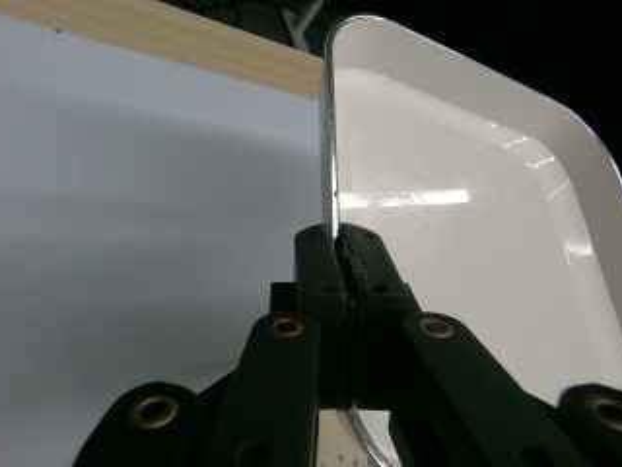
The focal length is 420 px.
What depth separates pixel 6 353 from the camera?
0.159m

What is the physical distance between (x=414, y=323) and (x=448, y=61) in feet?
0.596

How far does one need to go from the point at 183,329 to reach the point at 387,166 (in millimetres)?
127

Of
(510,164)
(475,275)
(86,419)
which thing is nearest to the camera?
(86,419)

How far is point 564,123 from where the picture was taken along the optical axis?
0.821 feet

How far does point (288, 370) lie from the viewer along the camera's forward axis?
0.203 ft

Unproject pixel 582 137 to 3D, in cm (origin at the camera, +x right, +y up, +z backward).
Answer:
(15.8, 5.6, -25.0)

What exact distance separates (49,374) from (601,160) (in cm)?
29.9

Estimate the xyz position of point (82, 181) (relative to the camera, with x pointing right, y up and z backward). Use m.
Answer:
(-0.118, 0.027, -0.213)

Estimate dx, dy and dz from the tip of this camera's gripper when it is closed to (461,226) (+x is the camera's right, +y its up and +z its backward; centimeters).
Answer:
(6.6, 1.0, -9.2)

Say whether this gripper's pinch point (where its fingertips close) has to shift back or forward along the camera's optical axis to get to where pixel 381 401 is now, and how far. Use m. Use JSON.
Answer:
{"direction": "back", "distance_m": 0.030}

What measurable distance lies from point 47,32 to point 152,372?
0.694 feet

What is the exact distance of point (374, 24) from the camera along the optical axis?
19.5 centimetres

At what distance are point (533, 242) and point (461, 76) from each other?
0.312 ft

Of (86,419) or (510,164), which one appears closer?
(86,419)

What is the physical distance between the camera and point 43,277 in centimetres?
18.0

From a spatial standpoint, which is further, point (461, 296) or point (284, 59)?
point (284, 59)

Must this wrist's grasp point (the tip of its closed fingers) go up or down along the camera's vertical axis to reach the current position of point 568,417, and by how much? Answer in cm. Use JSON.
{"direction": "down", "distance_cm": 1.9}

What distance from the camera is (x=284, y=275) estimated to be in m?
0.261

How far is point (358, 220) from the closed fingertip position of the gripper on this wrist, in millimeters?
66

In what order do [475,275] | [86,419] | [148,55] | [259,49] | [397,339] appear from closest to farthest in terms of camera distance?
[397,339]
[86,419]
[475,275]
[148,55]
[259,49]

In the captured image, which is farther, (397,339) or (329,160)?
(329,160)

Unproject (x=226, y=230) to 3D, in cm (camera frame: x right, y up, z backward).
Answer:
(-5.1, 0.2, -25.2)

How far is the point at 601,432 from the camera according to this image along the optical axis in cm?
5.5

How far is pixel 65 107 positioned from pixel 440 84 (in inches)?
8.06

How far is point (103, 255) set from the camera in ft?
0.658

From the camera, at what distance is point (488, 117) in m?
0.244
